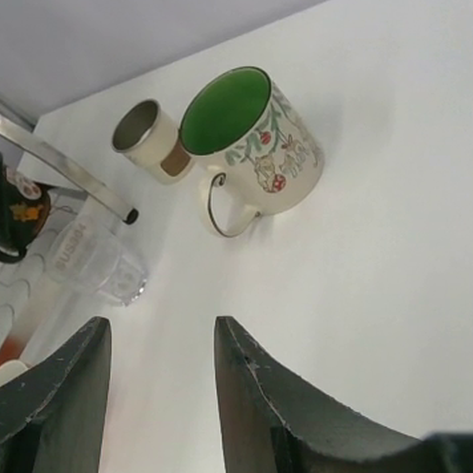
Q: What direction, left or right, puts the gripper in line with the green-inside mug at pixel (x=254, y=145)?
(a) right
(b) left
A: (a) right
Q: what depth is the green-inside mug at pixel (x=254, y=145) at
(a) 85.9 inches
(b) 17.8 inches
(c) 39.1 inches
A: (b) 17.8 inches
